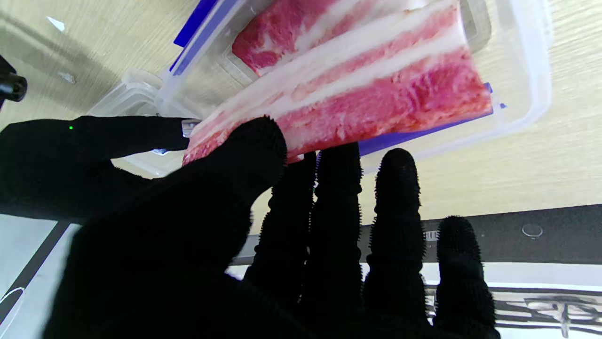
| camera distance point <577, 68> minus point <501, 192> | -15.0 cm |
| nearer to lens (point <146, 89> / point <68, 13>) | Point <68, 13> |
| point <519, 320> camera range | 31.2 cm |
